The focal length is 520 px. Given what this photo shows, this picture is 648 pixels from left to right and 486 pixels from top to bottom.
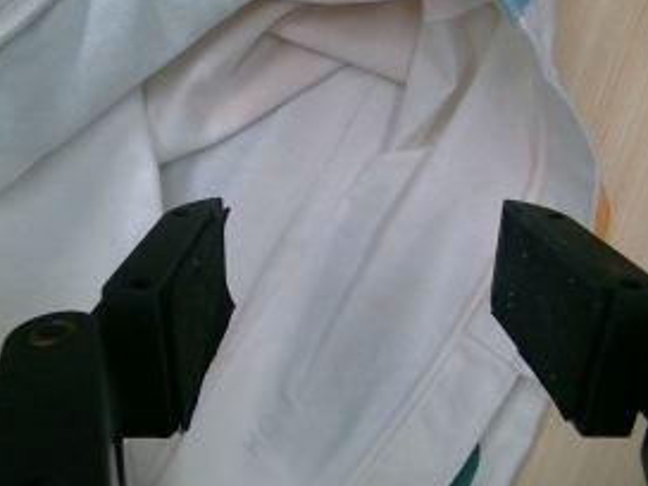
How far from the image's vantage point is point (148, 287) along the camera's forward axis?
0.08 metres

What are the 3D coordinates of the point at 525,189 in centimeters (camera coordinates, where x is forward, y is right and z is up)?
(19.6, 7.7, 2.1)

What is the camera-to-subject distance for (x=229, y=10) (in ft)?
0.67

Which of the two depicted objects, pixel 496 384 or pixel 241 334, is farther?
pixel 241 334

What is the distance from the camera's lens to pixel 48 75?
185 millimetres

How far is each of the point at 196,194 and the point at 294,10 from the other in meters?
0.09

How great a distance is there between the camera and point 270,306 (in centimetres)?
22.9

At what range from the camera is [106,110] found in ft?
0.70

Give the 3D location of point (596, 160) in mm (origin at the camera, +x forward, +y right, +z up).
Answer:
(161, 86, 26)

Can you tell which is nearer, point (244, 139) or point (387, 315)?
point (387, 315)

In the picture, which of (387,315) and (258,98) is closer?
(387,315)

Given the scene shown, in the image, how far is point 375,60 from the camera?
0.722 feet

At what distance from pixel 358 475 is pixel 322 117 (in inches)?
5.96

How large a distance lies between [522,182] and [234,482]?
175 millimetres

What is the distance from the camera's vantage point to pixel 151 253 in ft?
0.28

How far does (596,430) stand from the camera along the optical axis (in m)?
0.08

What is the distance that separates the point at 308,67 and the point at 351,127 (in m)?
0.03

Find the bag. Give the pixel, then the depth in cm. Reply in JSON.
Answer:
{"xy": [63, 153], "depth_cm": 21.6}
